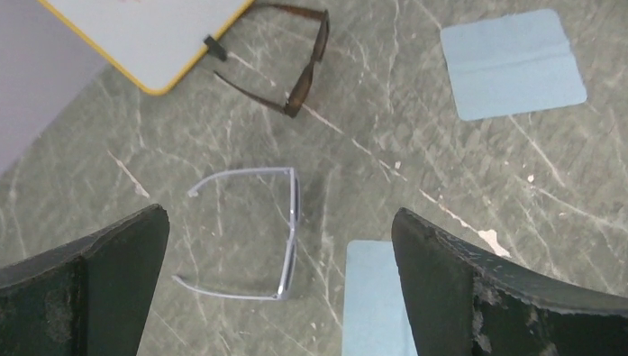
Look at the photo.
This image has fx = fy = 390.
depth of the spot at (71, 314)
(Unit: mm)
That's 83 mm.
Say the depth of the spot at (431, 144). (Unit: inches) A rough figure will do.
About 18 in.
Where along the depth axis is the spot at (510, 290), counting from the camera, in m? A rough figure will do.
It's roughly 0.07 m from the lens.
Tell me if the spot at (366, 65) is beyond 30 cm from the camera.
Yes
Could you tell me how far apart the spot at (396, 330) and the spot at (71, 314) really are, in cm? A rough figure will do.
Around 38 cm, point to point.
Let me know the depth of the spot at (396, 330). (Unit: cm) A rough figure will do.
About 42 cm from the camera.
